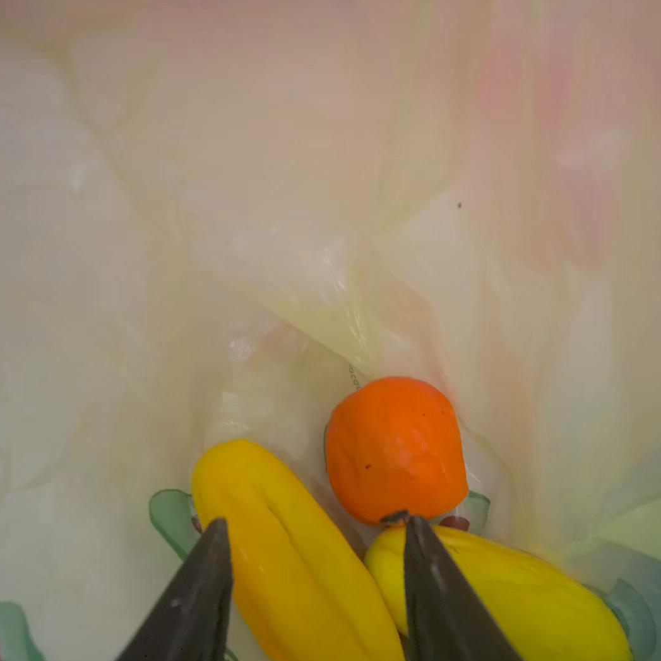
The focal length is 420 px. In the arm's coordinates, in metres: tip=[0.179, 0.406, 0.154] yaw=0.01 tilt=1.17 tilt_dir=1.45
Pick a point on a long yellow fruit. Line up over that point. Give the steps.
Long yellow fruit: pixel (294, 567)
Where the gripper would land: (223, 609)
Offset right in the image ≈ 0.023 m
Offset up in the image ≈ 0.011 m
Image right, in the arm's axes = (cos(yaw), sin(yaw)) = (cos(0.01), sin(0.01)) = (1.000, 0.010)
Image up, in the arm's axes = (-sin(yaw), cos(yaw)) = (-0.010, 1.000)
Move = offset right * image right + offset up * image up = 0.023 * (1.000, 0.010) + 0.011 * (-0.010, 1.000) = (0.023, 0.011) m
Target = tip + move = (0.179, 0.406) + (0.023, 0.011) = (0.202, 0.417) m
Distance to move = sqrt(0.023^2 + 0.011^2) = 0.025 m
Already lined up (within 0.02 m)? 0.025 >= 0.02, so no
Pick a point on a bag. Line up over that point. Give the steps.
Bag: pixel (95, 232)
Where the gripper would land: (223, 609)
Offset right in the image ≈ -0.114 m
Offset up in the image ≈ 0.199 m
Image right, in the arm's axes = (cos(yaw), sin(yaw)) = (cos(0.01), sin(0.01)) = (1.000, 0.010)
Image up, in the arm's axes = (-sin(yaw), cos(yaw)) = (-0.010, 1.000)
Move = offset right * image right + offset up * image up = -0.114 * (1.000, 0.010) + 0.199 * (-0.010, 1.000) = (-0.116, 0.198) m
Target = tip + move = (0.179, 0.406) + (-0.116, 0.198) = (0.063, 0.604) m
Distance to move = sqrt((-0.116)^2 + 0.198^2) = 0.229 m
Already lined up (within 0.02 m)? 0.229 >= 0.02, so no
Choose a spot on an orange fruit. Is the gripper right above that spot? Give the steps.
Orange fruit: pixel (395, 450)
Where the gripper would land: (223, 609)
Offset right in the image ≈ 0.069 m
Offset up in the image ≈ 0.056 m
Image right, in the arm's axes = (cos(yaw), sin(yaw)) = (cos(0.01), sin(0.01)) = (1.000, 0.010)
Image up, in the arm's axes = (-sin(yaw), cos(yaw)) = (-0.010, 1.000)
Move = offset right * image right + offset up * image up = 0.069 * (1.000, 0.010) + 0.056 * (-0.010, 1.000) = (0.068, 0.057) m
Target = tip + move = (0.179, 0.406) + (0.068, 0.057) = (0.247, 0.463) m
Distance to move = sqrt(0.068^2 + 0.057^2) = 0.089 m
Lined up (within 0.02 m)? 0.089 >= 0.02, so no
